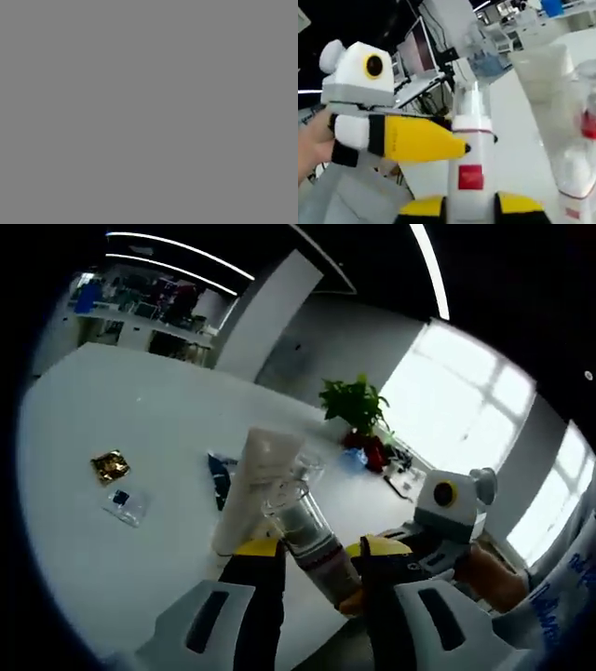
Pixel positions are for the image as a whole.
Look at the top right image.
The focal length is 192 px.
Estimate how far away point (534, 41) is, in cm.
282.8
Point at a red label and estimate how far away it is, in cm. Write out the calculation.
Pixel: (469, 184)
Edge pixels: (458, 177), (484, 177)
Span in pixels = 484 - 458 = 26 px
Actual span ≈ 1.5 cm
Depth = focal length * actual span / span in pixels = 192 * 1.5 / 26 = 11.1 cm
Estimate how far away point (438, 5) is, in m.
4.186
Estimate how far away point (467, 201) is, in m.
0.100
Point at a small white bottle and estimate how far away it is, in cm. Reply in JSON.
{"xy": [574, 194], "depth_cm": 12.1}
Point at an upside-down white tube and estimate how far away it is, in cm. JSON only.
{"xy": [542, 85], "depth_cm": 14.5}
